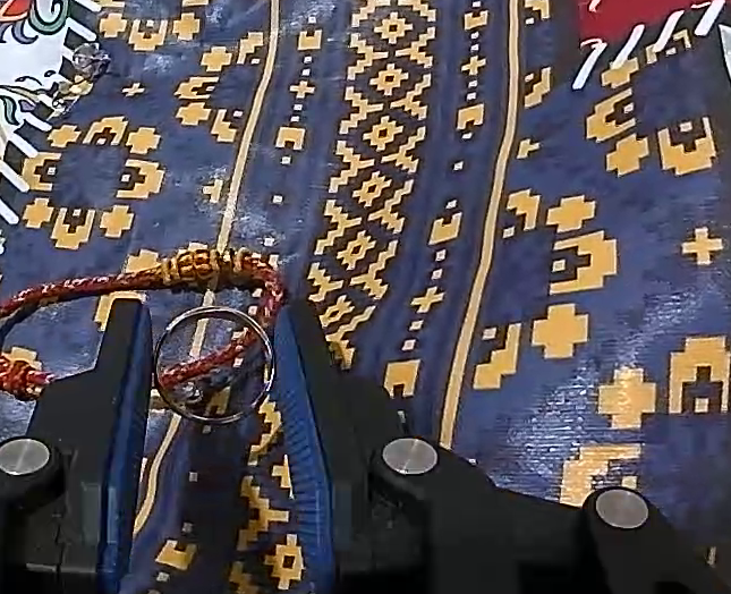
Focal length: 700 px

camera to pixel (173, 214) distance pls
Pixel (173, 214) lies at roughly 16.9 cm from the camera.

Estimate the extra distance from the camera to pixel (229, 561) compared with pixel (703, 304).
The front-to-back separation from pixel (703, 304) back to pixel (229, 561) is 2.6 cm.

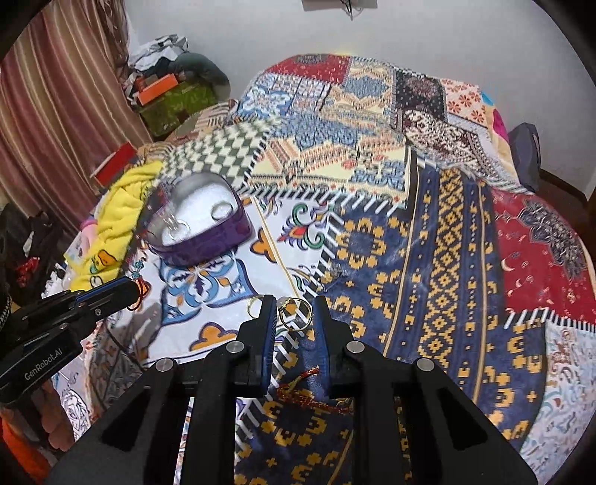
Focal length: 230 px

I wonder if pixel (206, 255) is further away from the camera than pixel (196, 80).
No.

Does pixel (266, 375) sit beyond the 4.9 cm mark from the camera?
Yes.

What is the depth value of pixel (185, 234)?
Relative to the camera, pixel (185, 234) sits at a depth of 19.8 cm.

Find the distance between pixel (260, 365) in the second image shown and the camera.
Along the camera's viewing axis, pixel (260, 365) in the second image shown is 7.1 cm out.

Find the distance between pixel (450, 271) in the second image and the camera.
The distance from the camera to pixel (450, 271) in the second image is 15.2 cm.

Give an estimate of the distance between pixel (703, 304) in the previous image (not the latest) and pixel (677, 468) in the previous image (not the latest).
The distance from pixel (703, 304) in the previous image (not the latest) to pixel (677, 468) in the previous image (not the latest) is 2.5 cm.

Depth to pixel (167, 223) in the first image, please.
The camera sees pixel (167, 223) in the first image at a depth of 16.8 cm.

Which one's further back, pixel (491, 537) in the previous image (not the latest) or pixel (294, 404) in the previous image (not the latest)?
Of pixel (491, 537) in the previous image (not the latest) and pixel (294, 404) in the previous image (not the latest), the camera is farther from pixel (294, 404) in the previous image (not the latest).

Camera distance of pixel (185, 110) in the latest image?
The distance from the camera to pixel (185, 110) in the latest image is 104.3 cm.

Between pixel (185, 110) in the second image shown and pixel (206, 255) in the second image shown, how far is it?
As the crow flies, pixel (206, 255) in the second image shown to pixel (185, 110) in the second image shown is 126.7 cm.

